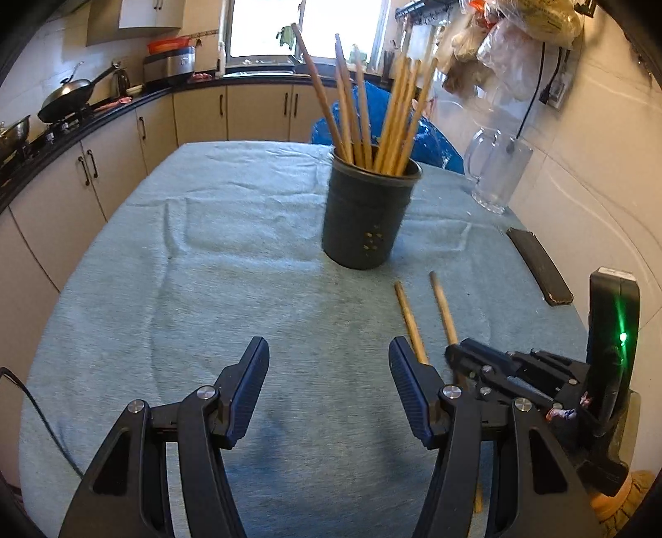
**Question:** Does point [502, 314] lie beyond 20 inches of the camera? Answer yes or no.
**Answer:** no

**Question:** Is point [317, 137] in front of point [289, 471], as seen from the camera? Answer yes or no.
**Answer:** no

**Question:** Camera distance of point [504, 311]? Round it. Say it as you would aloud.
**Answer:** nine inches

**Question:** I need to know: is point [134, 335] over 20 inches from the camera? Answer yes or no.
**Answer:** no

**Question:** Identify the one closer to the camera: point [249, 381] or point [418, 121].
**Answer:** point [249, 381]

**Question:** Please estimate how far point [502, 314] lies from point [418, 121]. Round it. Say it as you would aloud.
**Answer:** nine inches

